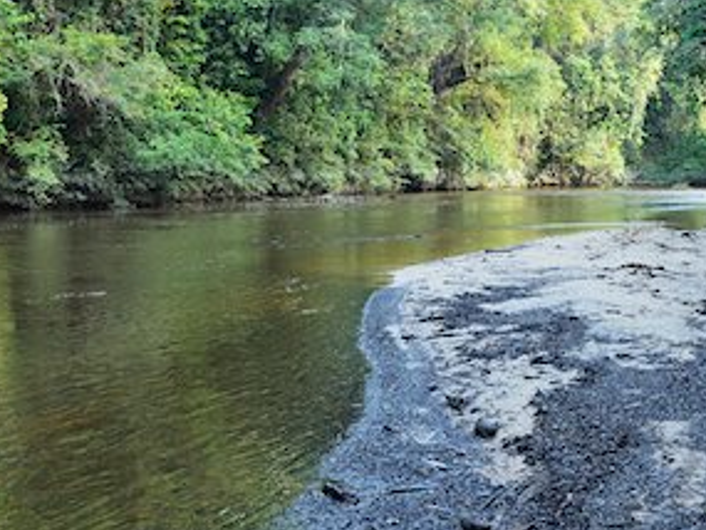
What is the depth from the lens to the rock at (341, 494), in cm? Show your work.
Edges: (322, 484), (356, 503)
True span parallel to the image plane ≈ 19.6 cm
Apparent span = √((356 - 322)² + (503 - 484)²) = 39 px
Focal length ≈ 860 px
Distance = focal length · true span / apparent span = 860 · 19.6 / 39 = 432.2 cm
